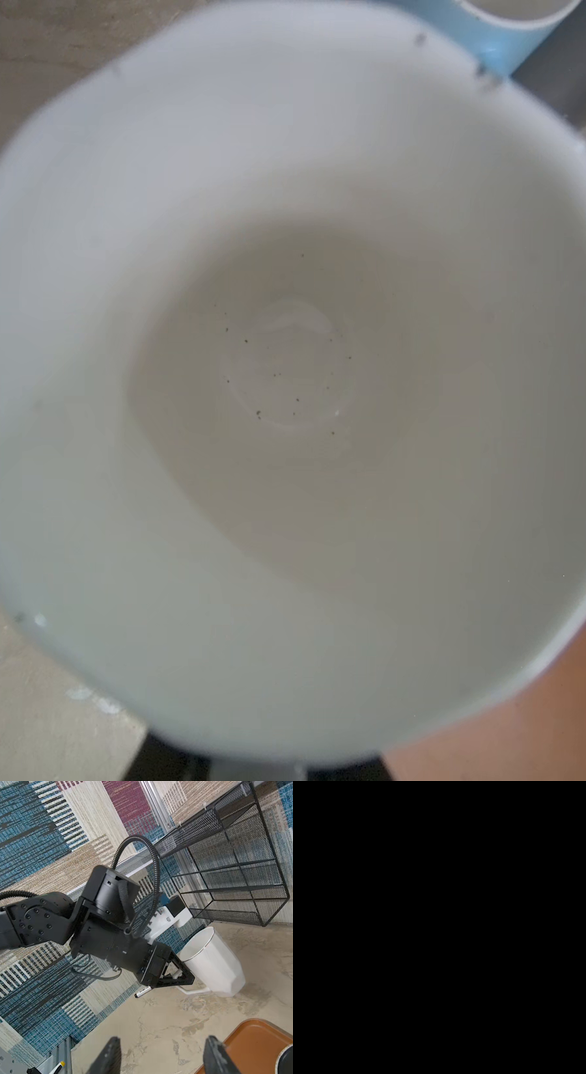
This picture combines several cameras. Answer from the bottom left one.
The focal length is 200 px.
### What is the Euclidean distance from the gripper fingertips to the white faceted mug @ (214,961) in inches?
around 9.9 inches

